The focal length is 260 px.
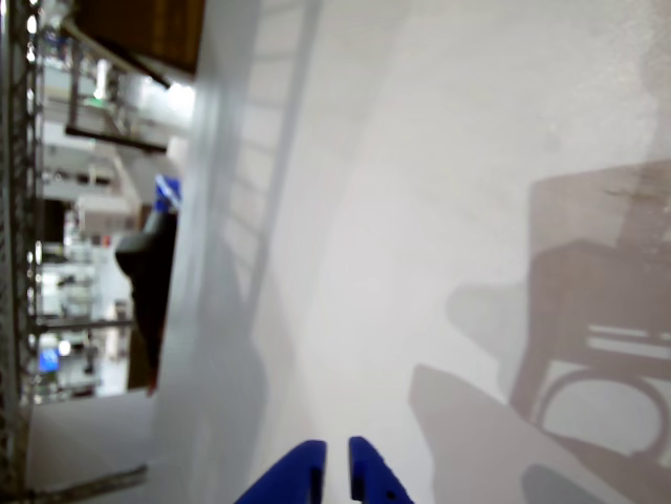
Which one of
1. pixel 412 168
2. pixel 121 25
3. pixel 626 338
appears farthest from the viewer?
pixel 121 25

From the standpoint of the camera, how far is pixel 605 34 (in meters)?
0.07

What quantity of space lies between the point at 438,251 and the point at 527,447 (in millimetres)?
76

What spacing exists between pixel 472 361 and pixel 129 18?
409 millimetres

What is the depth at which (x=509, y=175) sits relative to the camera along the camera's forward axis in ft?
0.30

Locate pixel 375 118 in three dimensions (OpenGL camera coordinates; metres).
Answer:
(0.024, 0.068, -0.131)

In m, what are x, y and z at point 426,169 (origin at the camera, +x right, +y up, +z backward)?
(0.043, 0.036, -0.113)

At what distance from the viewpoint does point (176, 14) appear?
26.8 centimetres

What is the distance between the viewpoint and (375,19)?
0.13 meters

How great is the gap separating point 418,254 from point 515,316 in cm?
4.2

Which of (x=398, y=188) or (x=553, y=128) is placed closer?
(x=553, y=128)

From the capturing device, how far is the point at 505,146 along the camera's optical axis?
0.09 m

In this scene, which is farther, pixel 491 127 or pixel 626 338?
pixel 491 127

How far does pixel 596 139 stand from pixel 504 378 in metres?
0.08

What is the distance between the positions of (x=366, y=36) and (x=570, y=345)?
0.16 metres

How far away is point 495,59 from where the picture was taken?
0.299ft

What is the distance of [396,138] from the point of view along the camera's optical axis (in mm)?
123

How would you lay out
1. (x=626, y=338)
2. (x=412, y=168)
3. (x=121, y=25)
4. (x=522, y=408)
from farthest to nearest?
(x=121, y=25) > (x=412, y=168) > (x=522, y=408) > (x=626, y=338)

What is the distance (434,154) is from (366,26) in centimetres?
8.5

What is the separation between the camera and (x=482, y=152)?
9.6 cm

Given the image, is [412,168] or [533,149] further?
[412,168]

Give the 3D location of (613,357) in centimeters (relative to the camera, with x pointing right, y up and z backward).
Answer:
(8.3, -3.0, -7.3)

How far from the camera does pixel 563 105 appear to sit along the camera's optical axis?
0.08 m
